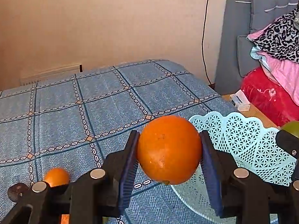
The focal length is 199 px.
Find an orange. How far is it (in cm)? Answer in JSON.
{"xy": [168, 149], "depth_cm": 9.6}
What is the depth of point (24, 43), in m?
0.901
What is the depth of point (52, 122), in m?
0.364
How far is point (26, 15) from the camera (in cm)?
83.6
